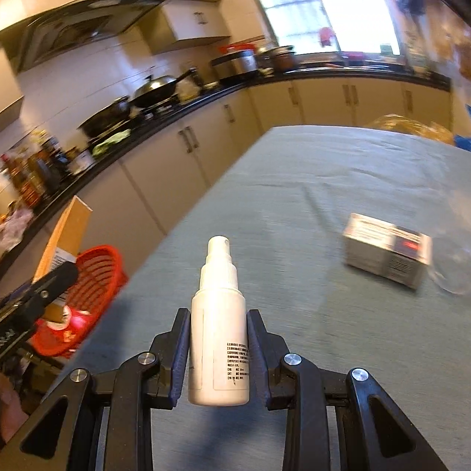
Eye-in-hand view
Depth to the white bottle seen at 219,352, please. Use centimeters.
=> 9.5 cm
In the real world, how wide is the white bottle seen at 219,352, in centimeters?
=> 2.7 cm
